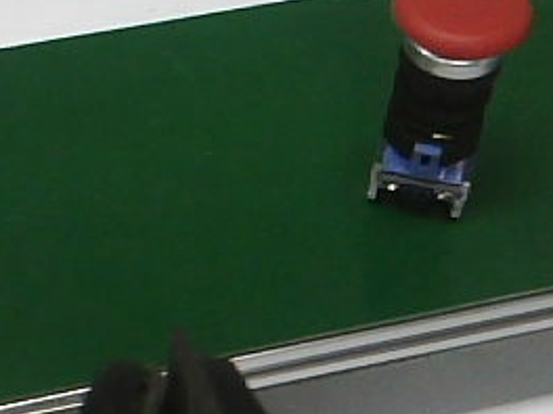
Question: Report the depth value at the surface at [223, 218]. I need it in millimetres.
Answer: ~336 millimetres.

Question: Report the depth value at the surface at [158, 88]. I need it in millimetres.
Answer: ~373 millimetres.

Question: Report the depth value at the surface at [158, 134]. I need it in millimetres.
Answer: ~359 millimetres.

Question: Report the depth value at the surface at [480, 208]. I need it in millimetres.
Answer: ~345 millimetres.

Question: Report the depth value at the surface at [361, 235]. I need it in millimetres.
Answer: ~335 millimetres.

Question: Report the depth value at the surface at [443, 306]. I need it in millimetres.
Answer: ~320 millimetres.

